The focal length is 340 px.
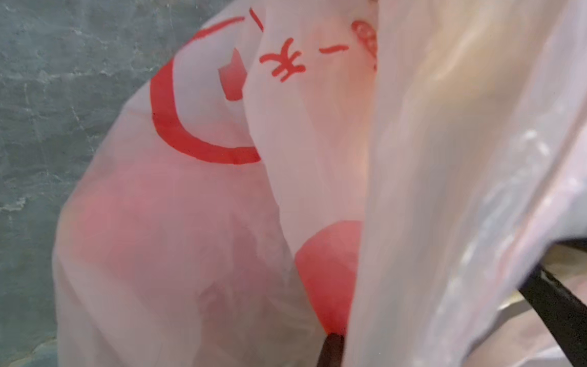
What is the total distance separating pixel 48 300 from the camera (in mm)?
174

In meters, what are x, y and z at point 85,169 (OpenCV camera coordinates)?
(-0.095, -0.007, 0.179)

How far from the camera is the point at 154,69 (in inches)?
7.26

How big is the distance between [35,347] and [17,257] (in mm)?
37

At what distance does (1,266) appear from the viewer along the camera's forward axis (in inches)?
6.86

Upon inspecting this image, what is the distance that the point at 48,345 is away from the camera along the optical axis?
17.3 cm

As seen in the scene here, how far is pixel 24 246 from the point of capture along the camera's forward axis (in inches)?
6.91

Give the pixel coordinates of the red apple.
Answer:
[328, 274]

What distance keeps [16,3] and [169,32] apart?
0.069 meters

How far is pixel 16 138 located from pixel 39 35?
0.048m

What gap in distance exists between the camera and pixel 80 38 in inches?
7.25

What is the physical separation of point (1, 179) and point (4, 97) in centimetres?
3.6

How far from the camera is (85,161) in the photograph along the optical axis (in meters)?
0.180

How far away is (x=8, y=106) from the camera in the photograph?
0.590ft

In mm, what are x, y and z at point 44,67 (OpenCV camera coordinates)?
(-116, -52, 182)
